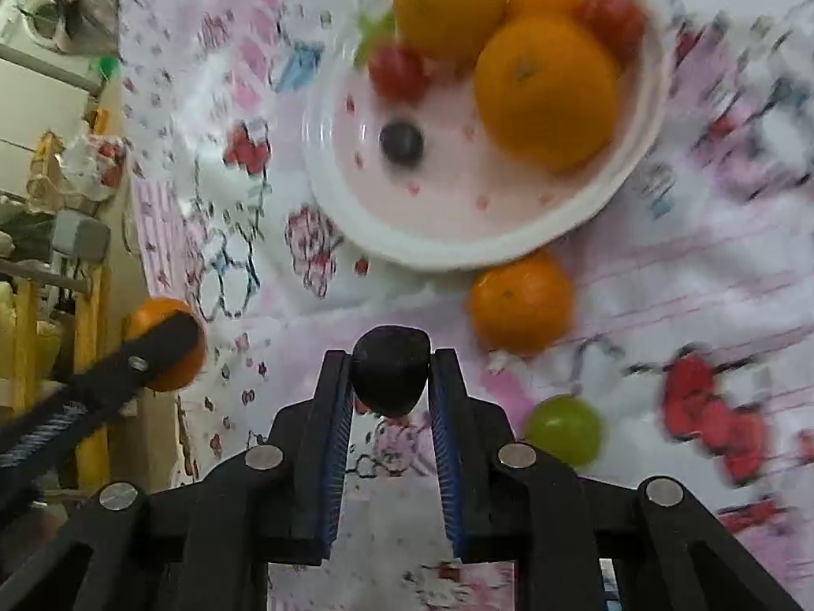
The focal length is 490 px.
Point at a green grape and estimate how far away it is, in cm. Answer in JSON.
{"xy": [564, 429], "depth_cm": 16.4}
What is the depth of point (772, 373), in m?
0.132
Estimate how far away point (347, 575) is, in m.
0.202
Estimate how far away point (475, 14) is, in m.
0.215
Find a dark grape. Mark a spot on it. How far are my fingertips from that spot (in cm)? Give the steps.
Where the fingertips would meet: at (394, 376), depth ≈ 12.9 cm
Dark grape: at (391, 370), depth ≈ 11.6 cm
Ahead = object depth - fingertip depth = 11.6 - 12.9 = -1.3 cm
Right of the fingertips ≈ -0.1 cm
Down from the fingertips ≈ -0.5 cm
Straight-line distance = √(ahead² + right² + down²) = √((-1.3)² + (-0.1)² + (-0.5)²) = 1.4 cm
